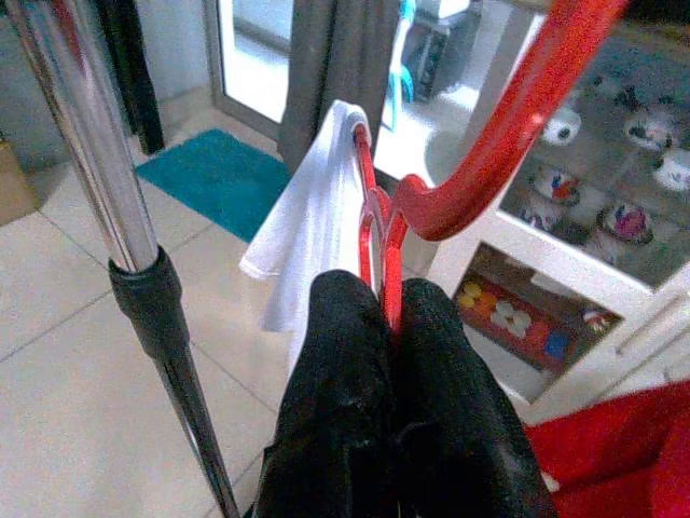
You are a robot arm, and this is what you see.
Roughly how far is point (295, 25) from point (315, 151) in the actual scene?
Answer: 82.6 cm
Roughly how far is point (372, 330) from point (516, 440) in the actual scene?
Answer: 2.6 cm
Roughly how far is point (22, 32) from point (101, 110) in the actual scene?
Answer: 2.7 cm
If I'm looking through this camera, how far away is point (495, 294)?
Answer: 80.9 cm
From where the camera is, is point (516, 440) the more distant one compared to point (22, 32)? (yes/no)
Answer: No
